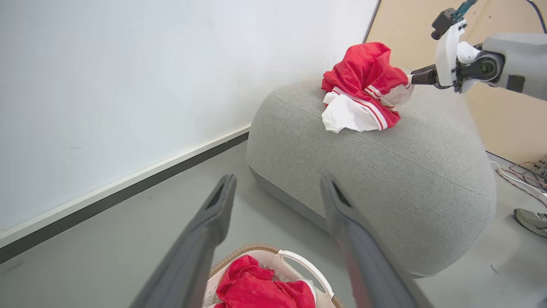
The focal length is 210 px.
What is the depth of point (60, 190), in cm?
42.3
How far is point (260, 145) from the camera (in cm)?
55.0
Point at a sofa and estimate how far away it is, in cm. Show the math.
Position in the image: (384, 171)
Opposite edges: (265, 98), (494, 212)
Size in pixels = sqrt((494 - 265)**2 + (212 - 98)**2) = 256 px
Physical size ~ 51.2 cm
Depth = focal length * physical size / size in pixels = 210 * 51.2 / 256 = 42.0 cm
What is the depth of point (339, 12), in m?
1.002
